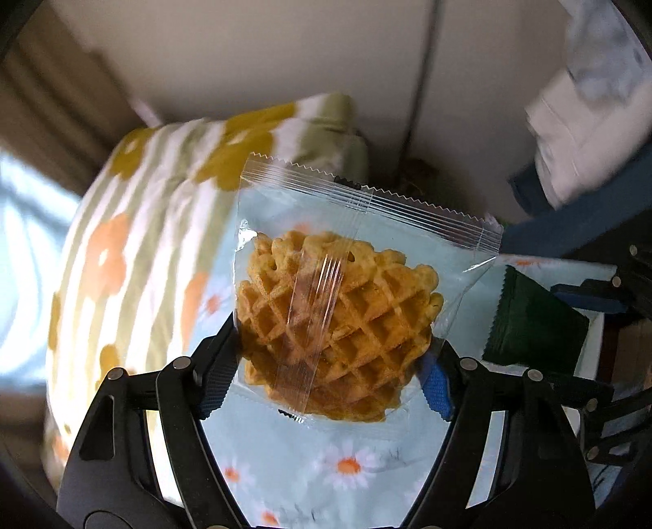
farther from viewpoint point 410,322 vs point 345,130:
Point 345,130.
front-most of point 199,76, point 353,147:
Point 353,147.
camera-to-point 213,185 distance:
17.8 inches.
point 345,130 / point 187,239 distance:
15.3 inches.
point 308,62 camera distance:
17.9 inches.
estimated depth of point 187,239:
18.2 inches.
